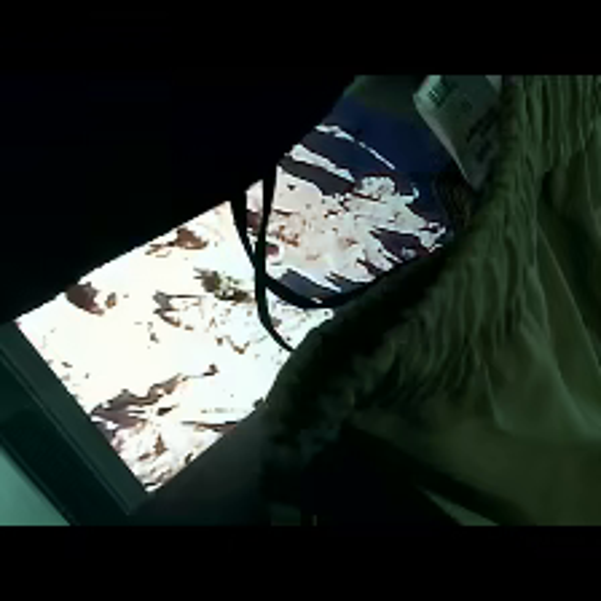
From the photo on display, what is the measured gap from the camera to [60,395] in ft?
0.850

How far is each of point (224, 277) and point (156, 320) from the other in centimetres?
3.4

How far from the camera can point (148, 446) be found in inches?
10.88

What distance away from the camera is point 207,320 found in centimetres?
28.1

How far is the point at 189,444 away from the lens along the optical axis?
0.930 feet

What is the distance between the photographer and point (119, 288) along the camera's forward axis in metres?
0.264

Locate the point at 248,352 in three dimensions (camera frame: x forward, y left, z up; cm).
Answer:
(29.0, 1.4, -1.9)

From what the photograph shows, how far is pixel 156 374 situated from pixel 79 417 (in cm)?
3.6

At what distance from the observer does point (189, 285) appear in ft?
0.904

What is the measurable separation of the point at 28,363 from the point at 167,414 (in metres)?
0.061

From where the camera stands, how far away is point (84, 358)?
0.858 feet

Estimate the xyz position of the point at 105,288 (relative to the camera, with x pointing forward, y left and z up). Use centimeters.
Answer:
(26.1, 7.1, 0.9)

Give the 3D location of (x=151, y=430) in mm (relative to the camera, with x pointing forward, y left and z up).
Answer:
(276, 55, -51)

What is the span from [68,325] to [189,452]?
77mm

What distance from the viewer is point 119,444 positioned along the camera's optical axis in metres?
0.271

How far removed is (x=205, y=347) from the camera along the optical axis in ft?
0.924

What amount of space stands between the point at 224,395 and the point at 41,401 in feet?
0.251

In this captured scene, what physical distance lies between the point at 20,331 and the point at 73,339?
20 mm
